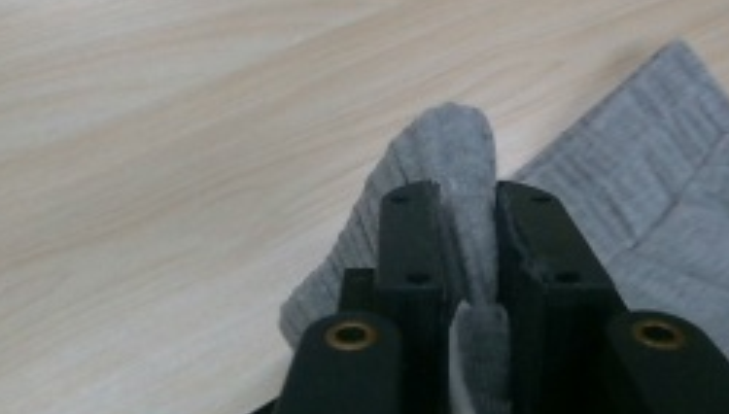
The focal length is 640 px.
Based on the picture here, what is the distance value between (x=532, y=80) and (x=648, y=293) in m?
0.095

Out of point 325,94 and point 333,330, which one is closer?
point 333,330

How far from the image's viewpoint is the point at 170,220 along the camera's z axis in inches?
8.90

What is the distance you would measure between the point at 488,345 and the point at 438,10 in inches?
7.88

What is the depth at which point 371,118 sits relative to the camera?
0.243 meters

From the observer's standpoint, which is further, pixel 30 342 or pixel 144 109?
pixel 144 109

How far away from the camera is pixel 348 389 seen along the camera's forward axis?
6.2 centimetres

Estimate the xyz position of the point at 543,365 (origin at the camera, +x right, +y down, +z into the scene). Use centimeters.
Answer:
(2.2, 1.9, 7.6)

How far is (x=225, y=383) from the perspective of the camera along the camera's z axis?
21.0 centimetres

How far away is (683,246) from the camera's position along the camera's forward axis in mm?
223

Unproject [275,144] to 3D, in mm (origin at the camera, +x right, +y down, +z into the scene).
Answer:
(-32, -23, 237)

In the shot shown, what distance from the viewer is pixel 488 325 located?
90 millimetres

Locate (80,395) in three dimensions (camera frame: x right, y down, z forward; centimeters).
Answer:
(-8.8, 5.9, 20.7)

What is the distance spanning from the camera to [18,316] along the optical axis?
0.699 ft

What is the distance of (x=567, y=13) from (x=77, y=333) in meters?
0.224

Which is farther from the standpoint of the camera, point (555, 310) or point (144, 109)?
point (144, 109)

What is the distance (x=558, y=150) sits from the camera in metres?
0.234

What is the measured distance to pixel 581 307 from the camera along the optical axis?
7.3 cm

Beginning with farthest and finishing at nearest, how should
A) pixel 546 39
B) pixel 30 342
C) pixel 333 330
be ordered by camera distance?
pixel 546 39 > pixel 30 342 > pixel 333 330

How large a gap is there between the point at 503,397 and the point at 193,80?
192mm

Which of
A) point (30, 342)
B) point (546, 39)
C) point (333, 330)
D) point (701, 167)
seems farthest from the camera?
point (546, 39)

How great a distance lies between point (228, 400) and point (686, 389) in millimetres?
172

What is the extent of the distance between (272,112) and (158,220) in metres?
0.057
